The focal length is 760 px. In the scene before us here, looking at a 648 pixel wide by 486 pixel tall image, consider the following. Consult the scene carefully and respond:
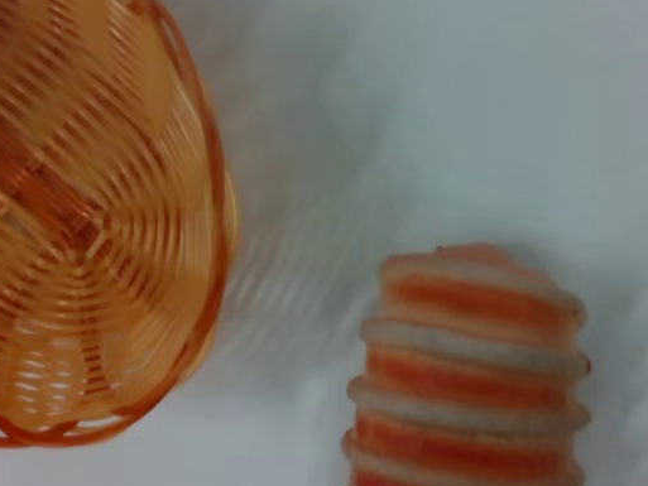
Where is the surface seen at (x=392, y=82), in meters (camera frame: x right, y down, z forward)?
(0.020, -0.047, 0.223)

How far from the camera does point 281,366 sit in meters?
0.223

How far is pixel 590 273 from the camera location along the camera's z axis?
0.213 meters

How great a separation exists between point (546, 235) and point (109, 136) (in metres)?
0.126

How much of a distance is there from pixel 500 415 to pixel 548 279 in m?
0.037

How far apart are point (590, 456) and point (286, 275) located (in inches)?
3.80

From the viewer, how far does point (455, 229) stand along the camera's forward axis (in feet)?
0.716

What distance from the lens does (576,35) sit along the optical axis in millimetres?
216

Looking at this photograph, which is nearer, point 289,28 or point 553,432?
point 553,432

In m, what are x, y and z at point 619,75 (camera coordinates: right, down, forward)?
(0.082, -0.047, 0.214)

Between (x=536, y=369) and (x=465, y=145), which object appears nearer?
(x=536, y=369)

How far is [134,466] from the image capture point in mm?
228

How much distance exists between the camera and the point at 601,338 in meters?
0.211

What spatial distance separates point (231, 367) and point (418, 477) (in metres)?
0.066

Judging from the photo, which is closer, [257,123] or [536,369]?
[536,369]

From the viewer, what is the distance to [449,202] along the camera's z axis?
219 millimetres

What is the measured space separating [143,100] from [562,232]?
0.400 feet

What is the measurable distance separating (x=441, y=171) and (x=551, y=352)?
0.202 ft

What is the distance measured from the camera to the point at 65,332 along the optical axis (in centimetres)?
21.3

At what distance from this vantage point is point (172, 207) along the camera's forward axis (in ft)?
0.688

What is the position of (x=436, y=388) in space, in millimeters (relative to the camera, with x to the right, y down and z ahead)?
(27, 35, 187)
